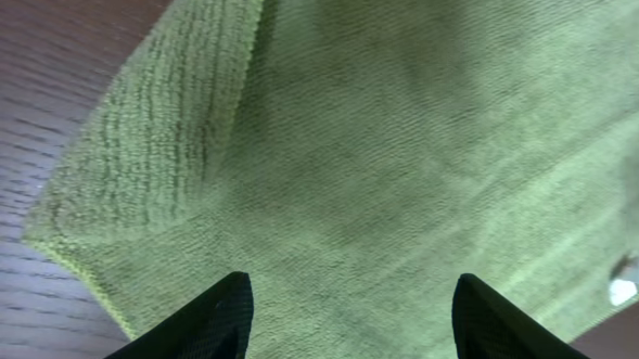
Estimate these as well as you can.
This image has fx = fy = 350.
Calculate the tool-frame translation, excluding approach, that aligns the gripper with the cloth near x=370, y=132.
Right: 10 mm and up: 16 mm.
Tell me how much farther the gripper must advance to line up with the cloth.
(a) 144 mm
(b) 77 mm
b
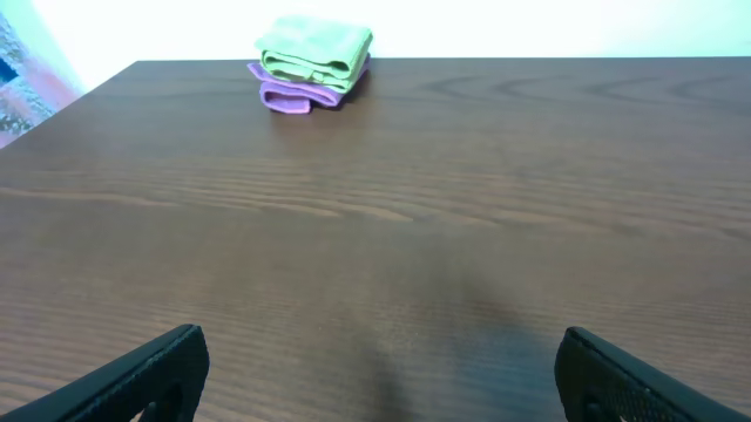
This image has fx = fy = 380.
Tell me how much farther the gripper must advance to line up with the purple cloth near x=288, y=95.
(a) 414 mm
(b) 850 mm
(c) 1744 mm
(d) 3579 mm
a
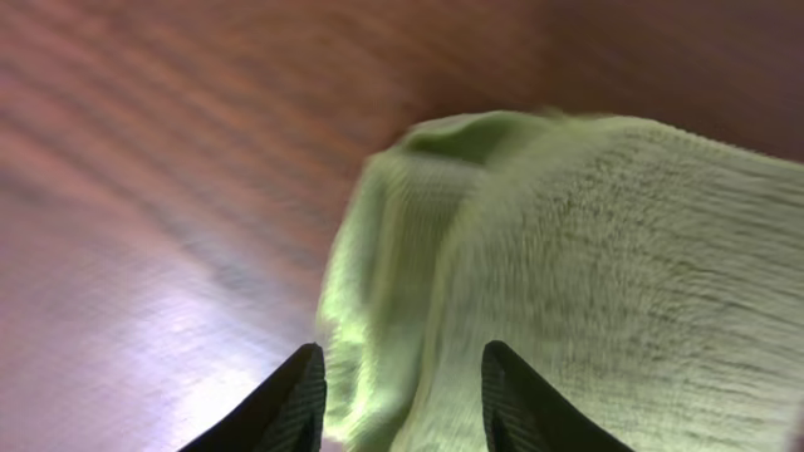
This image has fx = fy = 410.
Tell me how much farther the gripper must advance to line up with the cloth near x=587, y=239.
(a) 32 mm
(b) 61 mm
b
